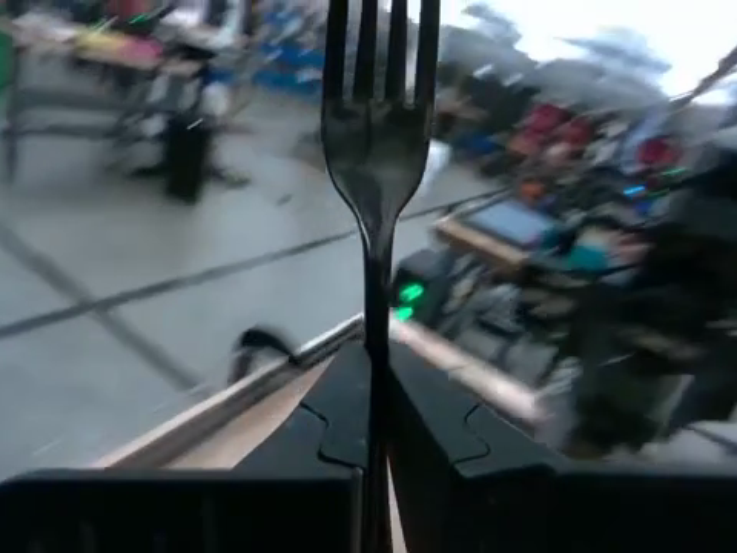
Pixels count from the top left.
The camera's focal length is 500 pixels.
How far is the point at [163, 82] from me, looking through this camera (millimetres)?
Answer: 3863 millimetres
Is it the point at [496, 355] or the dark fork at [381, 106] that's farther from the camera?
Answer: The point at [496, 355]
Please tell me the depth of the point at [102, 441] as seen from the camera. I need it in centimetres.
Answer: 151.1 centimetres
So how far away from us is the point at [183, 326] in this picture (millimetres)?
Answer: 2203 millimetres
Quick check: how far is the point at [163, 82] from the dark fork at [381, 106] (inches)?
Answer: 172.5 inches
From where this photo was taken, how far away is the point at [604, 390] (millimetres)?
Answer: 636 millimetres
